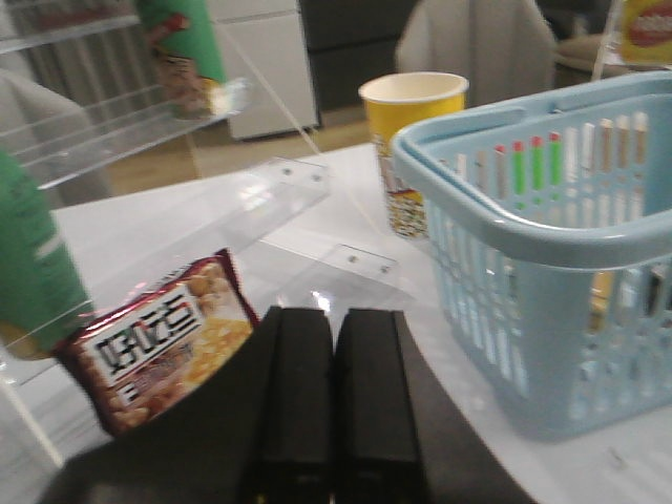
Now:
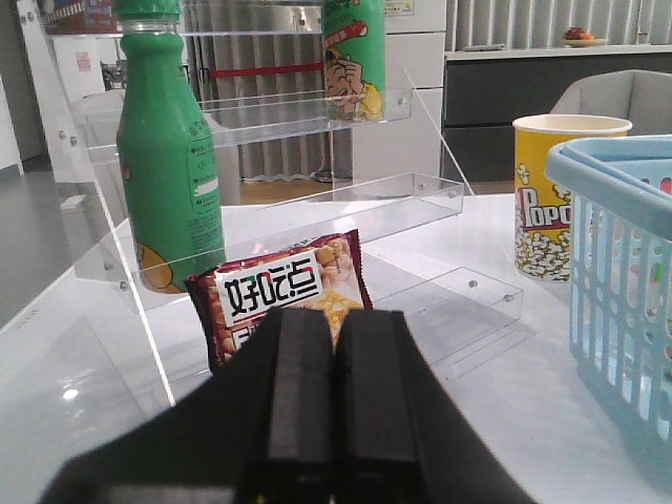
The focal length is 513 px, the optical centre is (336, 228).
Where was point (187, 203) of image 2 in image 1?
[32, 269]
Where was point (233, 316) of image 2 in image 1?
[113, 375]
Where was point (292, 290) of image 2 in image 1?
[170, 330]
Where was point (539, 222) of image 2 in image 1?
[401, 187]
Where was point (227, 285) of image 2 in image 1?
[98, 346]
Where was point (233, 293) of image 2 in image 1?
[107, 353]
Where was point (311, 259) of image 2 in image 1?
[184, 294]
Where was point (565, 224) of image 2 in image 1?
hidden
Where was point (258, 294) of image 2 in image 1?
[135, 346]
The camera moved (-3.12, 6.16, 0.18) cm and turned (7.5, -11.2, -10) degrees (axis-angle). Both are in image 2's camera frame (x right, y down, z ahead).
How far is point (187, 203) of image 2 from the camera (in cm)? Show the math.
In image 1: (32, 269)
Lens distortion: small
Corrected for the turn = (32, 269) rotated by (-7.5, 11.2, 10) degrees = (144, 289)
Parallax in y = 289 - 203 = 86 px
Pixels from centre = 289 - 228 = 61 px
Depth = (focal length × move down - pixels from centre × move ahead) / parallax = (513 × 6.16 - 61 × 0.18) / 86 = (3160.08 - 10.98) / 86 = 3149.1 / 86 = 36.6 cm
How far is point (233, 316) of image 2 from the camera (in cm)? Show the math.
In image 1: (113, 375)
Lens distortion: small
Corrected for the turn = (113, 375) rotated by (-7.5, 11.2, 10) degrees = (191, 406)
Parallax in y = 406 - 316 = 90 px
Pixels from centre = 406 - 228 = 178 px
Depth = (focal length × move down - pixels from centre × move ahead) / parallax = (513 × 6.16 - 178 × 0.18) / 90 = (3160.08 - 32.04) / 90 = 3128.04 / 90 = 34.8 cm
